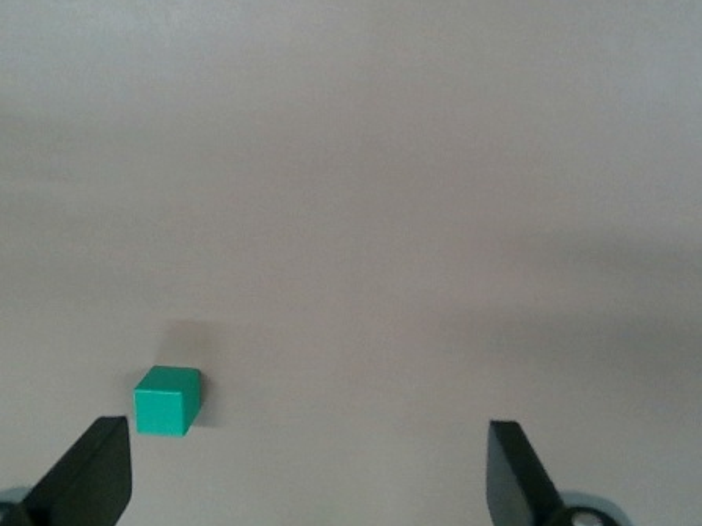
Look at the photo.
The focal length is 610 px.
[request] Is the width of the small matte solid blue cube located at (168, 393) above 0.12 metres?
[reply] No
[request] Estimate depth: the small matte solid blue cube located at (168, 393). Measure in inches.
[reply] Roughly 22.8 inches from the viewpoint.
